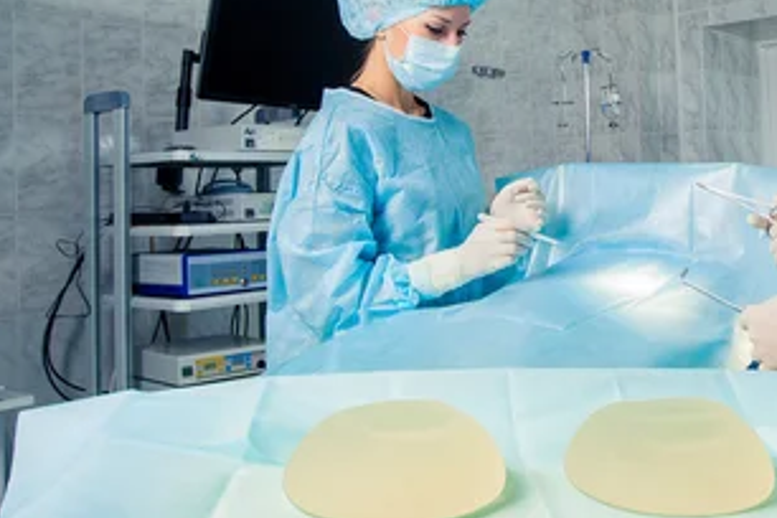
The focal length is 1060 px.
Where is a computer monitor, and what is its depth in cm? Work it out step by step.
Pixel: (272, 41)
Edge pixels: (209, 24), (359, 67)
Size in the image = sqrt((359 - 209)^2 + (67 - 24)^2) = 156 px
Physical size ≈ 43.2 cm
Distance from the camera = focal length * physical size / size in the image = 1060 * 43.2 / 156 = 293.5 cm
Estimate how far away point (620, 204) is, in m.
1.677
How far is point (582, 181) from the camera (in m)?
1.727
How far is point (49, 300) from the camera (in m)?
2.734
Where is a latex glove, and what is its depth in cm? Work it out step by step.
Pixel: (471, 257)
Edge pixels: (415, 285), (524, 232)
Size in the image = sqrt((524 - 415)^2 + (285 - 232)^2) = 121 px
Physical size ≈ 18.1 cm
Distance from the camera = focal length * physical size / size in the image = 1060 * 18.1 / 121 = 158.6 cm
